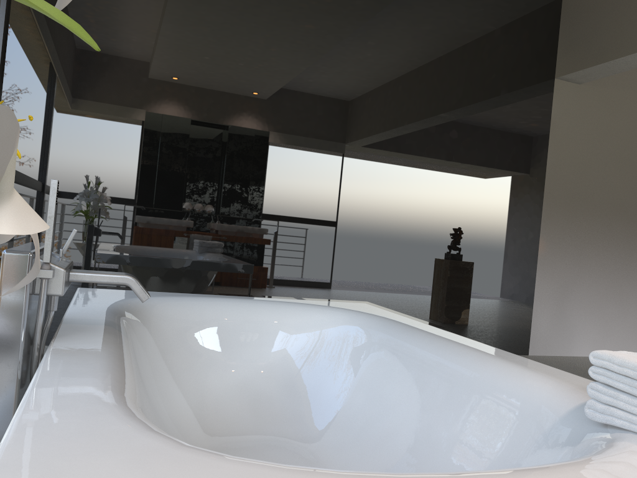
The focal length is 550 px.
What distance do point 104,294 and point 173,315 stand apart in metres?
0.28

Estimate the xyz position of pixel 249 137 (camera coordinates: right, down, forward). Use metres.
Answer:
(-0.46, -0.64, 3.71)

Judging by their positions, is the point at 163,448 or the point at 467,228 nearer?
the point at 163,448

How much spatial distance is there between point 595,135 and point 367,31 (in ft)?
7.44

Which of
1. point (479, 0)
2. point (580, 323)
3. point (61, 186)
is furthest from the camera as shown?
point (580, 323)

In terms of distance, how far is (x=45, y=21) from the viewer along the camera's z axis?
326 centimetres

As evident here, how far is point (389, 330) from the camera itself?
214 cm

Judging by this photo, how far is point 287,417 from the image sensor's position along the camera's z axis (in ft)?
7.17

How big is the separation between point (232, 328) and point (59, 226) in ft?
5.34

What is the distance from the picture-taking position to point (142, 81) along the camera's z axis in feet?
11.4

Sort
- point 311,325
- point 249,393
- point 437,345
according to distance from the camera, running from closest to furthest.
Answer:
point 437,345 < point 249,393 < point 311,325

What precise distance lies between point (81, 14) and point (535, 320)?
403 cm

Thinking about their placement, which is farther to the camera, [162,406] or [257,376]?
[257,376]

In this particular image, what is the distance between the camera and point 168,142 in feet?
11.6

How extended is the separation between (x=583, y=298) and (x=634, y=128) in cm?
160

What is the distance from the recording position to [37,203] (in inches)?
129

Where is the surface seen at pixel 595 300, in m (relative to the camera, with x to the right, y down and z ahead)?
(2.41, 0.59, 4.81)

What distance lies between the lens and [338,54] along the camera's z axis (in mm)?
3914

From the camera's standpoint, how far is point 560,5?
15.1 feet

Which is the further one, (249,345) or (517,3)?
(517,3)

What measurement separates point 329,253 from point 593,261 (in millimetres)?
2475

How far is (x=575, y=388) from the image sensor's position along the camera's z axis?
4.42ft

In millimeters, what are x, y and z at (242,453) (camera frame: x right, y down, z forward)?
(-268, 772, 1937)
